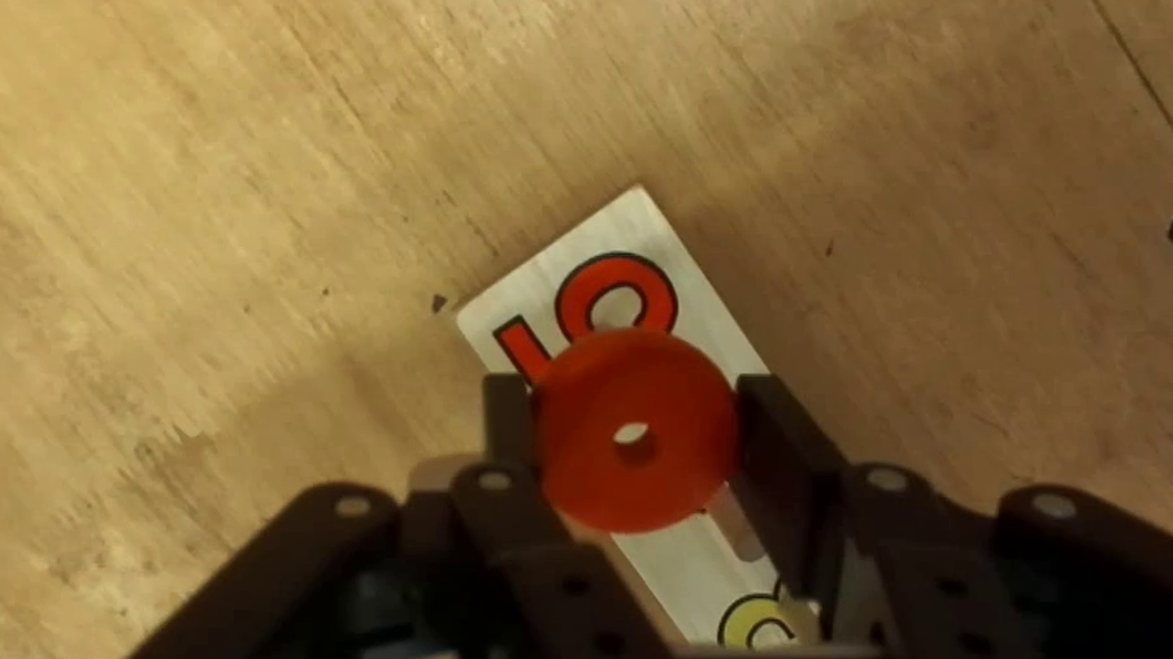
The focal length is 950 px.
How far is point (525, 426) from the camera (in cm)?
14.4
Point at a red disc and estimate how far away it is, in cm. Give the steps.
Pixel: (652, 494)
Opposite edges: (627, 329), (645, 531)
Size in pixels = √((645 - 627)² + (531 - 329)²) = 203 px
Physical size ≈ 3.5 cm
Distance from the camera = focal length × physical size / size in pixels = 950 × 3.5 / 203 = 16.4 cm
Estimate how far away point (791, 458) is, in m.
0.139
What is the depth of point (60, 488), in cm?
24.6
